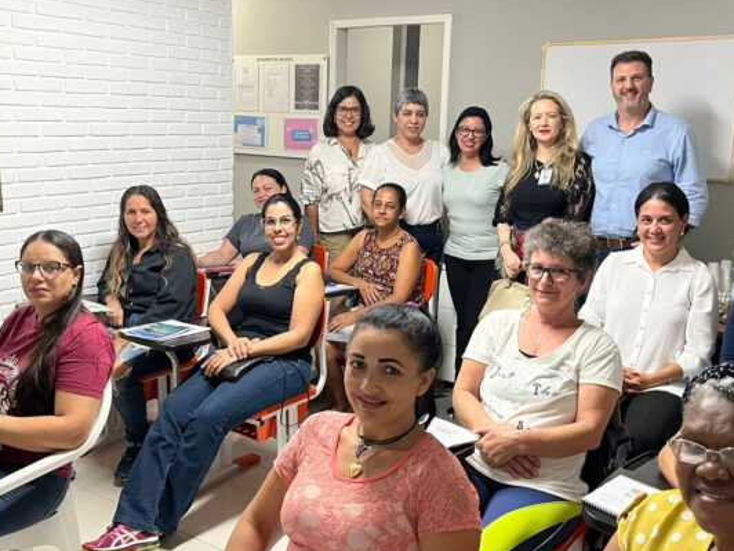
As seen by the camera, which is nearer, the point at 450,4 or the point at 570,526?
the point at 570,526

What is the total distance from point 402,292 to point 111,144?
5.58ft

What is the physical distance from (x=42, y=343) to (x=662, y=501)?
1.61 m

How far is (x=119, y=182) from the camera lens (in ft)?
12.7

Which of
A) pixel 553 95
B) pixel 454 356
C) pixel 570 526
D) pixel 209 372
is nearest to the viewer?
pixel 570 526

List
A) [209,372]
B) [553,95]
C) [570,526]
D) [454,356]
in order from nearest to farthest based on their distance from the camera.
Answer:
[570,526] → [209,372] → [553,95] → [454,356]

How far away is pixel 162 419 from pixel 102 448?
38.5 inches

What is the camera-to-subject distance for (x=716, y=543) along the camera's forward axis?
1.10 metres

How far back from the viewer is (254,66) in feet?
17.5

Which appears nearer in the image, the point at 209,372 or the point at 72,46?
the point at 209,372

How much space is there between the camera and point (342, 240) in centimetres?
420

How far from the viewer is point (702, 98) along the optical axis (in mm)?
3791

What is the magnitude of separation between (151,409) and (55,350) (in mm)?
1902

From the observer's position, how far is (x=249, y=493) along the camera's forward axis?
3.10 metres

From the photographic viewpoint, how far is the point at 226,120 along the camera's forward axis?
175 inches

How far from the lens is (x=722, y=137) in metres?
3.78

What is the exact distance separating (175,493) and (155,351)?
875mm

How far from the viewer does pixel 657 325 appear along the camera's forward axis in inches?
105

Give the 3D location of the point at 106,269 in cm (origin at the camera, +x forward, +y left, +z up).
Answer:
(360, 128, 3)

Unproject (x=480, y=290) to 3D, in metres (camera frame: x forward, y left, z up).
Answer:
(3.88, -0.59, -0.08)

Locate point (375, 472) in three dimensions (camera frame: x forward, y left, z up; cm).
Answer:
(147, -2, -39)

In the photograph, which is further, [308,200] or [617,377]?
[308,200]

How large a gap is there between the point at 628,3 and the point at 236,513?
3.17 m
